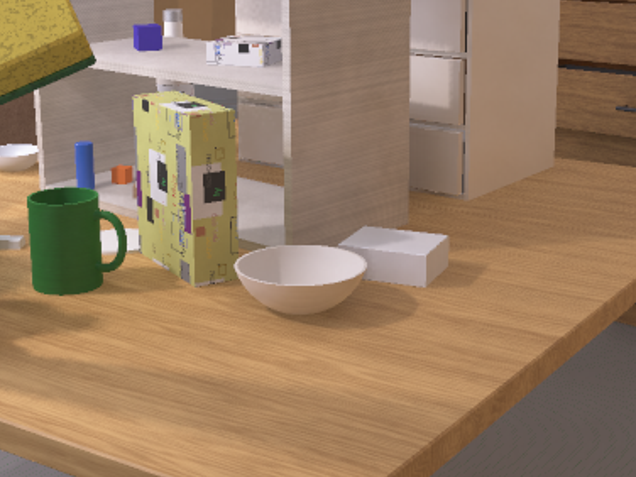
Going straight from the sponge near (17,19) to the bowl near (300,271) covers 0.71 metres.
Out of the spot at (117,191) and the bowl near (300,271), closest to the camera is the bowl near (300,271).
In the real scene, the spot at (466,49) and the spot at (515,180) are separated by 0.24 metres, point to point.
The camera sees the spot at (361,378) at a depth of 1.10 metres.
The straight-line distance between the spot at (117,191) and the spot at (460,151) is 0.48 metres.
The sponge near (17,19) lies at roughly 0.65 metres from the camera.
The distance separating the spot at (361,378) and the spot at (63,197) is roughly 0.45 metres.
